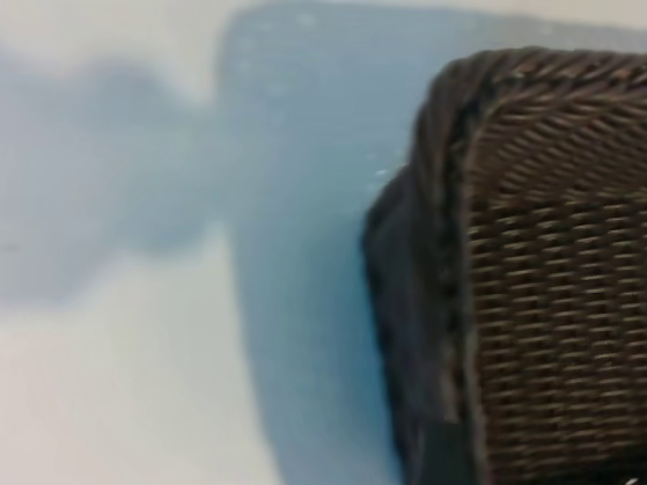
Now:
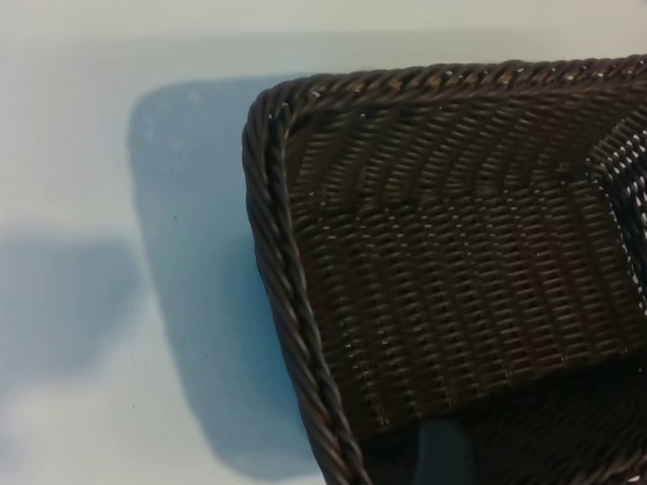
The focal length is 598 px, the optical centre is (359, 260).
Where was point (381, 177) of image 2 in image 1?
moved
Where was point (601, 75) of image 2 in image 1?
out of view
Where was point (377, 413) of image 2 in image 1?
moved
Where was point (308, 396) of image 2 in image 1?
moved
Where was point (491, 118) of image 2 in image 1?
moved
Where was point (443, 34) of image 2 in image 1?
out of view
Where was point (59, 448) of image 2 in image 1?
out of view
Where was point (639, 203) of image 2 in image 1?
out of view
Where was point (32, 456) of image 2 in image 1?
out of view
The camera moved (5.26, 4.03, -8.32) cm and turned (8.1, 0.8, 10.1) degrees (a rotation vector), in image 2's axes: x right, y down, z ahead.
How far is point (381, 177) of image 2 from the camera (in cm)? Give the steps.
Same point in image 1: it moved, so can't triangulate
Depth ≈ 12.7 cm
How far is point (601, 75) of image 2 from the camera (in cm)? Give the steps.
Same point in image 1: out of view, so can't triangulate
Depth ≈ 12.1 cm
